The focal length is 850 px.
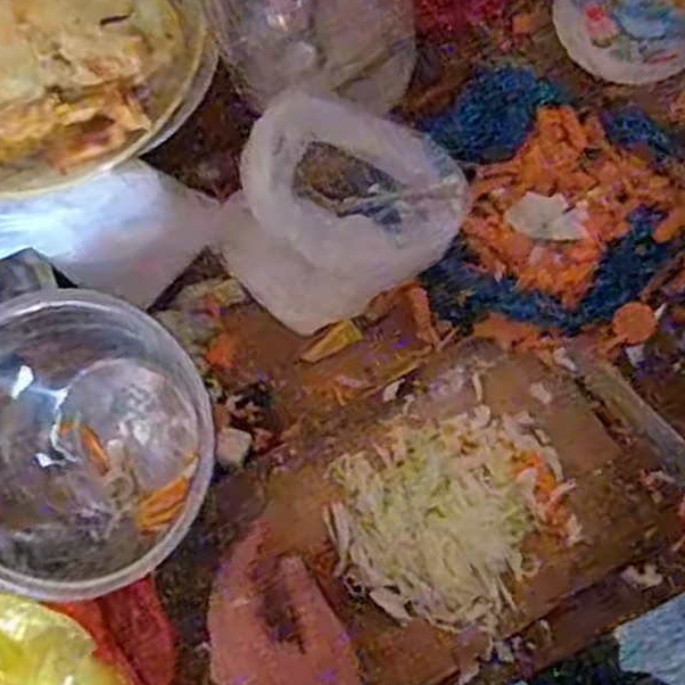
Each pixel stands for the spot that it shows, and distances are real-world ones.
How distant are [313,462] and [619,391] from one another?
210 mm

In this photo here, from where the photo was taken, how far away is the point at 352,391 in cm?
57.8

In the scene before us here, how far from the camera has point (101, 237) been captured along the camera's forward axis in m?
0.56

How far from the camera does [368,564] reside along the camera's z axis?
54.0 cm

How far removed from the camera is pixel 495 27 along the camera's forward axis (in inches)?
22.30

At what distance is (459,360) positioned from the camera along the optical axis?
0.57 meters

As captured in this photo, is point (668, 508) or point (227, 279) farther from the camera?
point (227, 279)

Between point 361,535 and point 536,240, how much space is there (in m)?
0.23

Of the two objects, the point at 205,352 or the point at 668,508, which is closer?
the point at 668,508

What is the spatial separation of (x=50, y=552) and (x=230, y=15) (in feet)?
1.20

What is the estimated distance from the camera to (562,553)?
0.53 m

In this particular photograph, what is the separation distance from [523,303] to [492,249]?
4.2 cm

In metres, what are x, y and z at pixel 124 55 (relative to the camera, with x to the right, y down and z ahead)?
(-0.131, -0.176, 0.538)

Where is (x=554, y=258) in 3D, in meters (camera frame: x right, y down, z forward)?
(0.143, -0.056, 0.555)

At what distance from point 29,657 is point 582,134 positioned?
0.48 metres

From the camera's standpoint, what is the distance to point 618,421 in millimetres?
547

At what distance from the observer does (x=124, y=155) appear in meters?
0.55

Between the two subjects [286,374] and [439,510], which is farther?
[286,374]

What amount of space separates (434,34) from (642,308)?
0.763 feet

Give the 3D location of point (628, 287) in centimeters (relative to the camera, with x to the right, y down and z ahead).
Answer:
(19.6, -3.8, 56.0)

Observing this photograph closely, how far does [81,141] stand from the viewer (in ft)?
1.83
